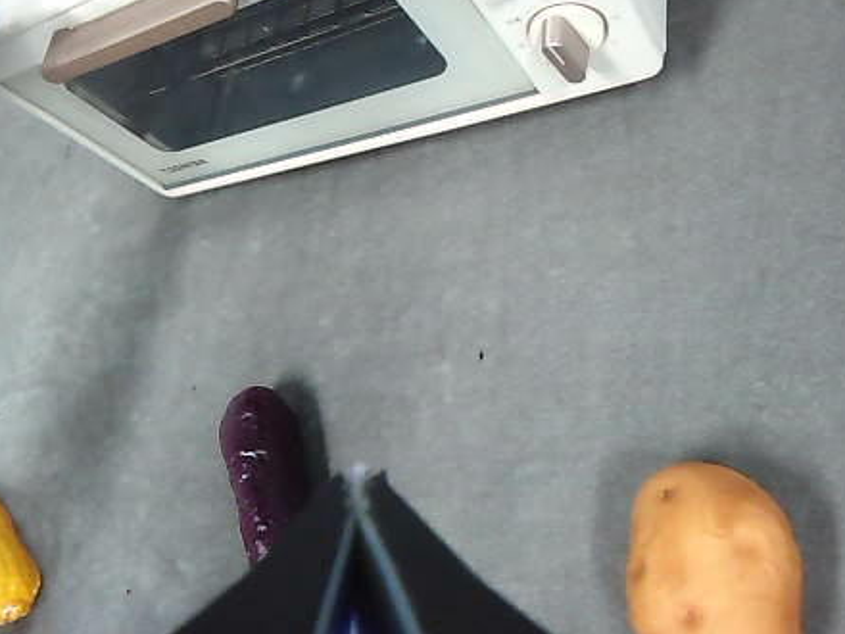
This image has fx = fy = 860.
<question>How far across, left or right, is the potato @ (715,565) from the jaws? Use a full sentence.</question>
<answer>The off-center distance of the potato @ (715,565) from the gripper centerline is 130 millimeters right.</answer>
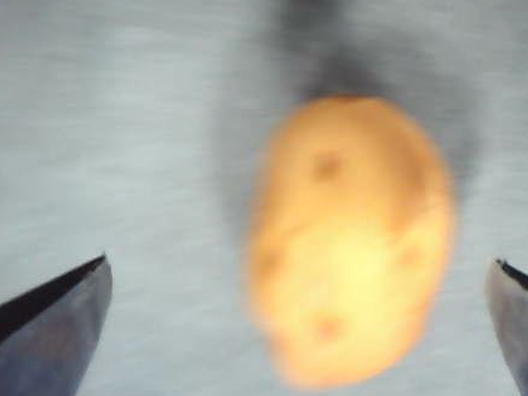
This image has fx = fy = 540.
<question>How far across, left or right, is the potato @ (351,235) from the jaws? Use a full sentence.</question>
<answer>The off-center distance of the potato @ (351,235) from the gripper centerline is 13 millimeters right.</answer>
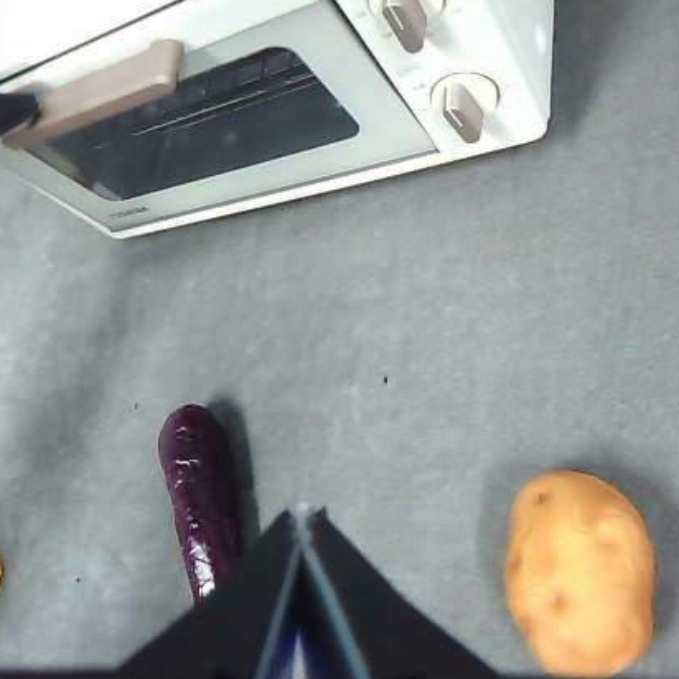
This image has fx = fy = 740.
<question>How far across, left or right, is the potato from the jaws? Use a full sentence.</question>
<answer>The off-center distance of the potato from the gripper centerline is 118 millimeters right.</answer>
